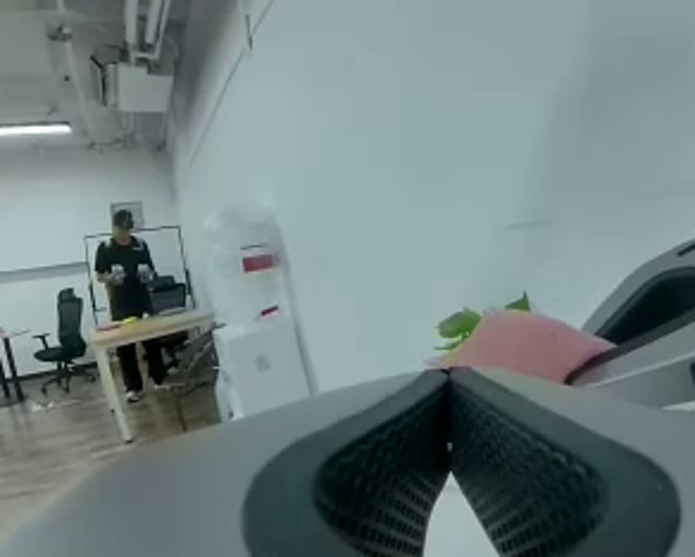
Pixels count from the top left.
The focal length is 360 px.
Please tell me the depth of pixel 227,305 as seen from the camera. Give it in m. -> 1.51
Relative to the camera, is pixel 641,84 farther off than pixel 160,424? True or false? -> False.
Estimate how far from the lens pixel 491,146 is. Give it in m. -> 0.56
What's the z-distance of pixel 143,84 from the camera, in m? -> 2.89
